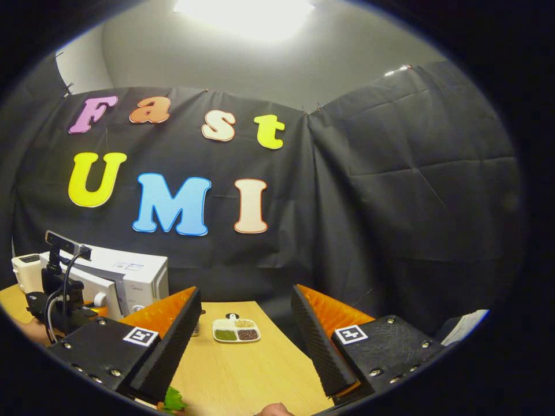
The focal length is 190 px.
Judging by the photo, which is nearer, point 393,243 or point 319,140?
point 393,243

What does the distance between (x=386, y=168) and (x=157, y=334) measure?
0.856 meters

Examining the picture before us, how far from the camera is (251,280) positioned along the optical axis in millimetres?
821

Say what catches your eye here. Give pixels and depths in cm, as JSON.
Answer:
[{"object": "microwave", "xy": [146, 274], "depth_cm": 38.5}, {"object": "dish", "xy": [236, 330], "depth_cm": 46.6}]

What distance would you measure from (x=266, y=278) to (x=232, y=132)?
2.874 feet

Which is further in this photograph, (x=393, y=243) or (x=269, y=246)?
(x=269, y=246)

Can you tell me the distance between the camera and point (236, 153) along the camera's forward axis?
34.91 inches

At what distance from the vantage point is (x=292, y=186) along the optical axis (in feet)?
3.260

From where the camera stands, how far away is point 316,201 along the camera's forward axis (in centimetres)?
97.2

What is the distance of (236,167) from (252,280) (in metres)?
0.636

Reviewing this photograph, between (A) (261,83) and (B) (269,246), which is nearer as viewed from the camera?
(B) (269,246)

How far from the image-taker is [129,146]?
2.065ft

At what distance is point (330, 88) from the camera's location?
1.181 metres

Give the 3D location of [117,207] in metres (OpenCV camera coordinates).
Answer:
(-0.693, -0.007, 0.587)

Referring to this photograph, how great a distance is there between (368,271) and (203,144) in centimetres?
102.6

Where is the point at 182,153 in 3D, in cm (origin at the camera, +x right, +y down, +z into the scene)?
(-43.8, -29.8, 75.9)

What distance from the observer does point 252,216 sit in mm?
881

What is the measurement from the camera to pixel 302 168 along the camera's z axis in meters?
1.022
